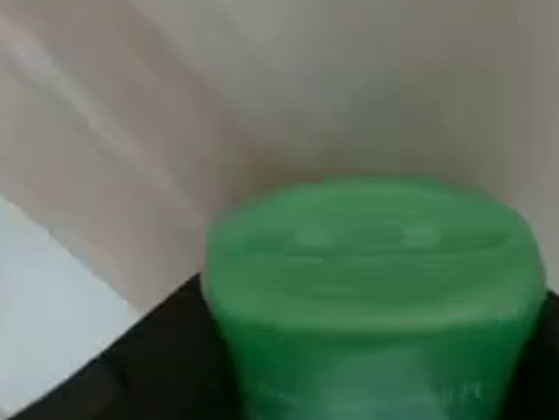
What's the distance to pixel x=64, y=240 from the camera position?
11.7cm
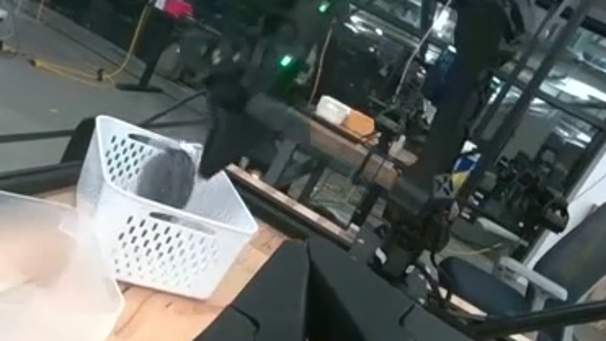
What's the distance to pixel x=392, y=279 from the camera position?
76.2cm
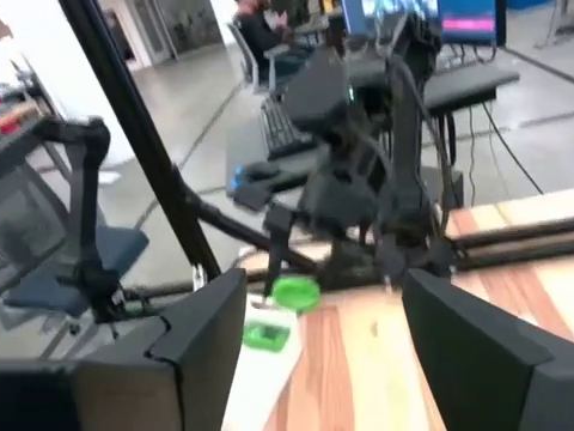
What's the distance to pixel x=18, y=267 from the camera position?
183.9cm
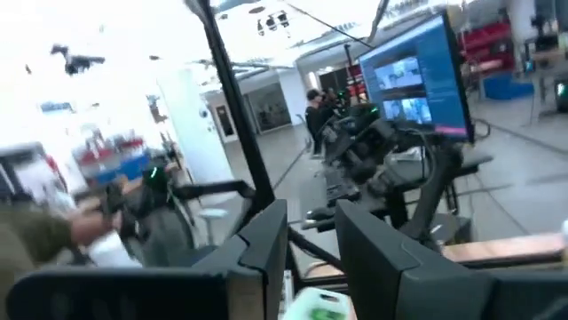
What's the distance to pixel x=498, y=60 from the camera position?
513.0cm
